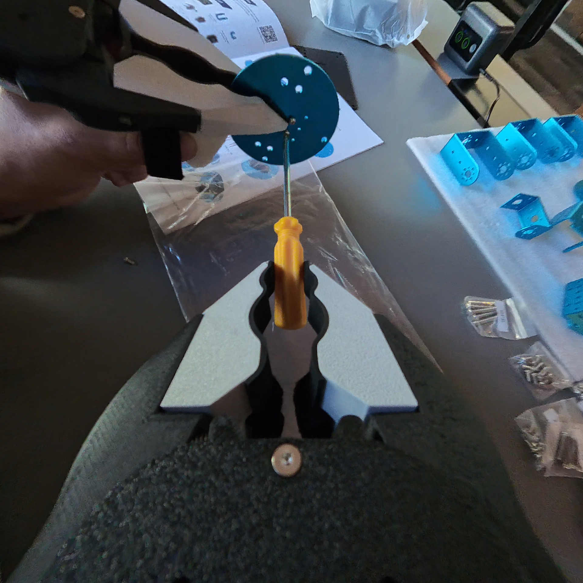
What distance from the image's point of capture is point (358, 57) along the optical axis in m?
0.381

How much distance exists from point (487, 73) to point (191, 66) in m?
0.504

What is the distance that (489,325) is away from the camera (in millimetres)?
227

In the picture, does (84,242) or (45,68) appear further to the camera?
(84,242)

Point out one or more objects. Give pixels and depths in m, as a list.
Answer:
- screwdriver [288,277]: 0.136 m
- disc [302,103]: 0.164 m
- loose screw [129,260]: 0.203 m

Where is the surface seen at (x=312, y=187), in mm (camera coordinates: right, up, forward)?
(23, 113, 265)

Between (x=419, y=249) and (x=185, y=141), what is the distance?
229mm

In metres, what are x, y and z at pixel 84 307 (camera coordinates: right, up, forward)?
(-0.156, -0.012, 0.185)

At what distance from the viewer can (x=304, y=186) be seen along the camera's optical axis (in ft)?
0.863

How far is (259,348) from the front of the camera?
0.263 feet

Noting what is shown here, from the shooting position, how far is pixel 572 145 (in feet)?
1.061

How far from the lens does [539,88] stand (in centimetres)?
213.2

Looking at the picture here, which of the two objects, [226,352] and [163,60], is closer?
[226,352]

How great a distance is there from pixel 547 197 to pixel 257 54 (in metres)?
0.425

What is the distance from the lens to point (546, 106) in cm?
41.6

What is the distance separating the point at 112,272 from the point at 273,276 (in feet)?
0.493

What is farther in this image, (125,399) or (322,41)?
(322,41)

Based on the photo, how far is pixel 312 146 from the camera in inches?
7.72
